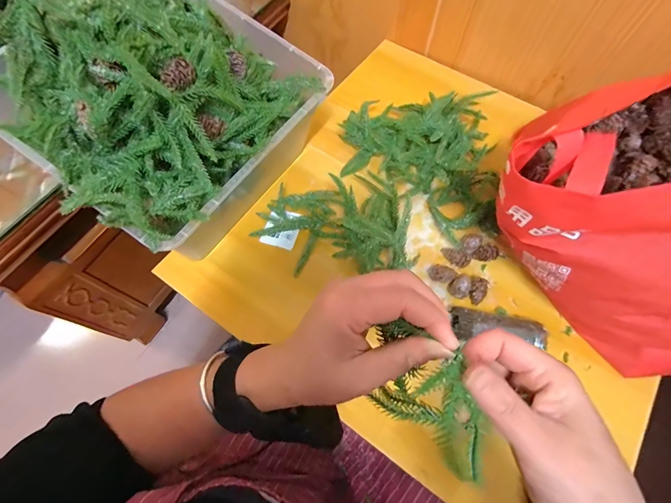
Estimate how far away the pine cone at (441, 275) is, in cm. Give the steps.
Edges: (427, 269), (458, 276)
Physical size ≈ 4.1 cm
Apparent size = sqrt((458 - 427)^2 + (276 - 269)^2) = 32 px
Focal length ≈ 340 px
Depth = focal length * physical size / apparent size = 340 * 4.1 / 32 = 43.6 cm
